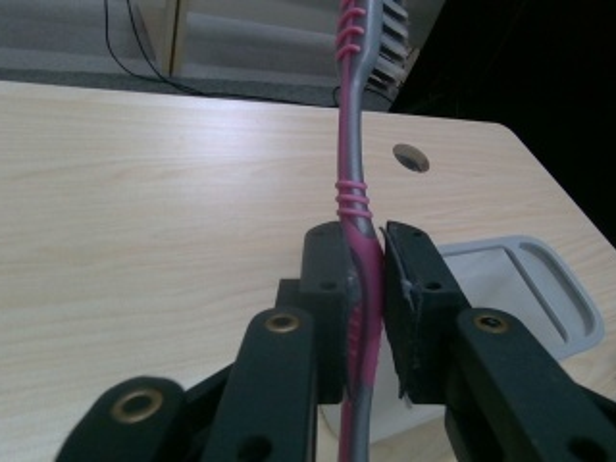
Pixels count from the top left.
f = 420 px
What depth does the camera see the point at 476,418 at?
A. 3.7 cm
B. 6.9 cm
B
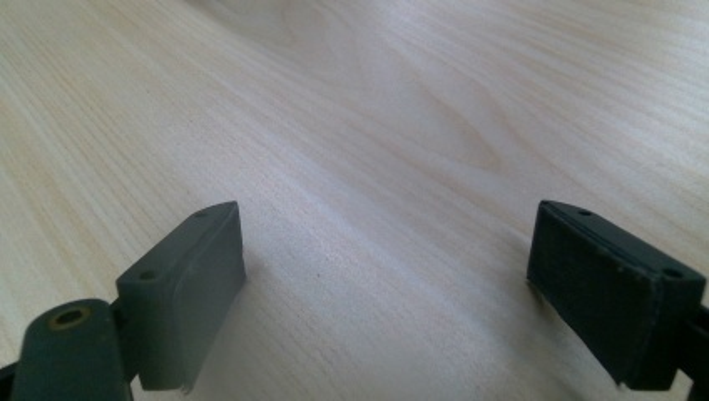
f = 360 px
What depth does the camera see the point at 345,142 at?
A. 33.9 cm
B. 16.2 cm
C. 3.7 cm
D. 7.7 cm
B
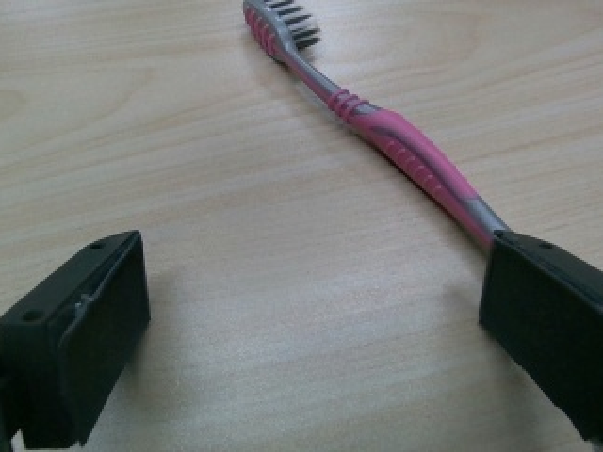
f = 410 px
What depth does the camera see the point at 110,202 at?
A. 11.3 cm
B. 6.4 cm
A
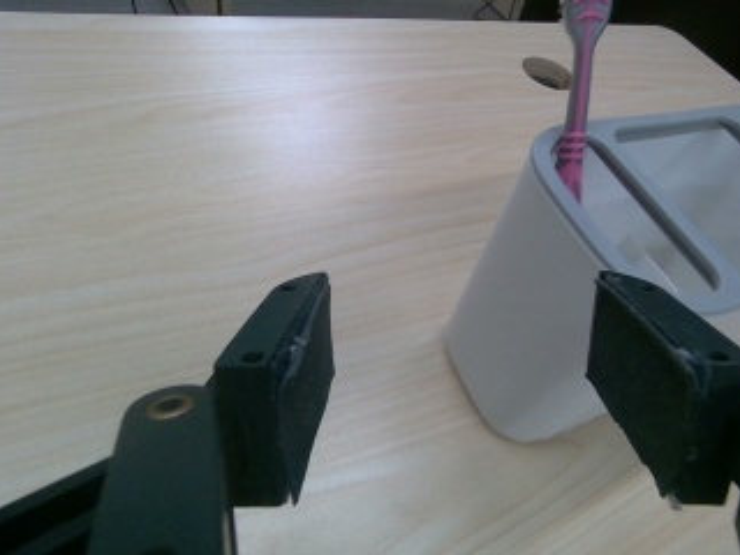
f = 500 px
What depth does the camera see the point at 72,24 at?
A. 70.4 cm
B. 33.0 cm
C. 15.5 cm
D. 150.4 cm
B
